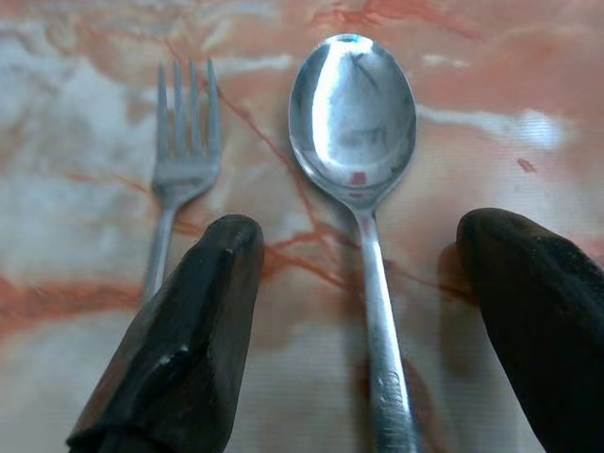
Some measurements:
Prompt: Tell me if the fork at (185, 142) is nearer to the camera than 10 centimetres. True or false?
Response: false

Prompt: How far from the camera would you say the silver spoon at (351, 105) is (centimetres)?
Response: 11.5

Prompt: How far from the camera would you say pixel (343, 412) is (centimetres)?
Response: 9.1

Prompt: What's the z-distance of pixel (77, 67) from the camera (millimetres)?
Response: 161

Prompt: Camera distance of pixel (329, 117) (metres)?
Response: 0.114

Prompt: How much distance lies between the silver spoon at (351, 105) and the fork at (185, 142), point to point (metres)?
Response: 0.057

